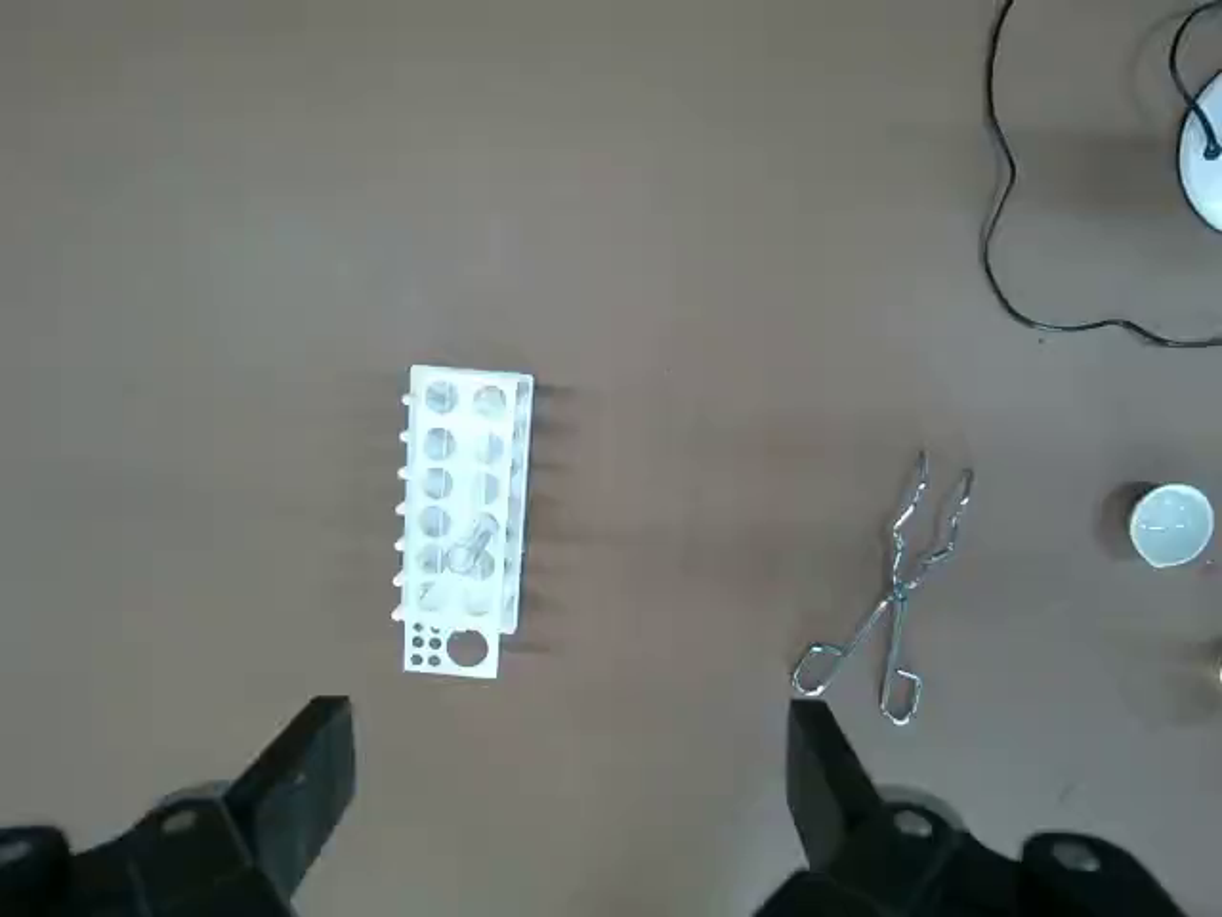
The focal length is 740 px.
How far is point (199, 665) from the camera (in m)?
0.652
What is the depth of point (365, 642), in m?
0.645
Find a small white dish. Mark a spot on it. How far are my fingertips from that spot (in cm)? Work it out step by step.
Where the fingertips would meet: pixel (575, 709), depth ≈ 15.6 cm
Small white dish: pixel (1173, 516), depth ≈ 59.1 cm
Ahead = object depth − fingertip depth = 59.1 − 15.6 = 43.5 cm
Right of the fingertips ≈ 45.8 cm
Down from the fingertips ≈ -1.2 cm
Total distance = √(ahead² + right² + down²) = √(43.5² + 45.8² + (-1.2)²) = 63.2 cm
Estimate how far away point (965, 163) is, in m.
0.572
